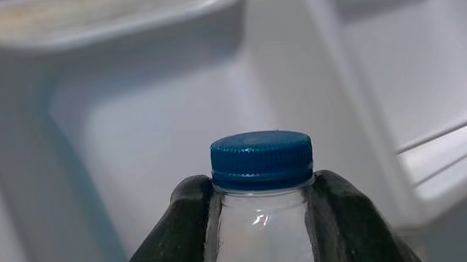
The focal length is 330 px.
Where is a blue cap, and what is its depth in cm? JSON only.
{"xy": [261, 161], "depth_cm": 8.3}
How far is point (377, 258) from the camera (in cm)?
6.1
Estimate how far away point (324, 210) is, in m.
0.08
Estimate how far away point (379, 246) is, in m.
0.06
